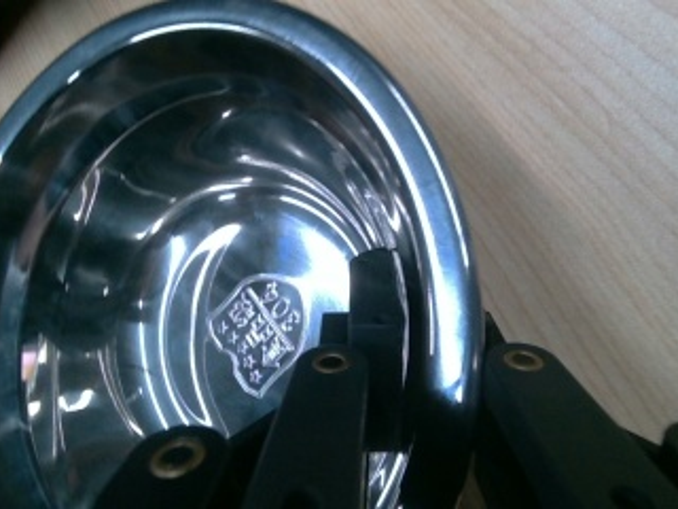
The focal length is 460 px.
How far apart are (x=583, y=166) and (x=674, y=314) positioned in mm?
36

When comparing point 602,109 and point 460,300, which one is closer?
point 460,300

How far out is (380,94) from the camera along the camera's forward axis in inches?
3.02

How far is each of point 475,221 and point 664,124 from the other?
0.044m

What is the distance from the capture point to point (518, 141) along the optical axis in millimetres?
106

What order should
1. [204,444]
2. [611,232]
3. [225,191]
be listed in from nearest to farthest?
1. [204,444]
2. [611,232]
3. [225,191]

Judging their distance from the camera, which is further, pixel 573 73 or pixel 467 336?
pixel 573 73

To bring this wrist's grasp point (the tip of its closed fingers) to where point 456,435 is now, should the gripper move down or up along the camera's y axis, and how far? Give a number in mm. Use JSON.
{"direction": "down", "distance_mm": 19}

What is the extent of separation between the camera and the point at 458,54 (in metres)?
0.115

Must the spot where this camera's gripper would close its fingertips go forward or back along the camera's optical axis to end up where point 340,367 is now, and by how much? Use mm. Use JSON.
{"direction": "back", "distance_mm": 40}

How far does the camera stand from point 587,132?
0.325 feet

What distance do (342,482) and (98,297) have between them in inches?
4.88

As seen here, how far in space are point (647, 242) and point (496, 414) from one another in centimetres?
5.7

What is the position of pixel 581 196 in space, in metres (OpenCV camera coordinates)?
(0.053, -0.013, 0.098)

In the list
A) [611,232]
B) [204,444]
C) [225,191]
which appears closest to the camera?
[204,444]

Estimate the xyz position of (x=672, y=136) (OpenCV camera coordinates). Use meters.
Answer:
(0.070, -0.025, 0.092)

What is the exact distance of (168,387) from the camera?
134 mm

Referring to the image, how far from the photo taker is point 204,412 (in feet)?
0.411

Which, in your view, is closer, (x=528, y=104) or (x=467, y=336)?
(x=467, y=336)

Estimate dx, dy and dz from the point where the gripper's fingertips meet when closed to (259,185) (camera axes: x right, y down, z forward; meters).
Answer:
(-0.036, -0.027, 0.012)

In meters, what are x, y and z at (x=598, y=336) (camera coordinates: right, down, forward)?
(0.055, 0.017, 0.093)

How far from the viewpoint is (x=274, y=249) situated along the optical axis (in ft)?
0.391

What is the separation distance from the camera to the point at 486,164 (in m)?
0.108

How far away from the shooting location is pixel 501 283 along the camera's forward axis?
10.3cm

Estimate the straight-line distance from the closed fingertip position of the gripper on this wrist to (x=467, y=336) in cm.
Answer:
4.3

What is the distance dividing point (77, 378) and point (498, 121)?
143 millimetres
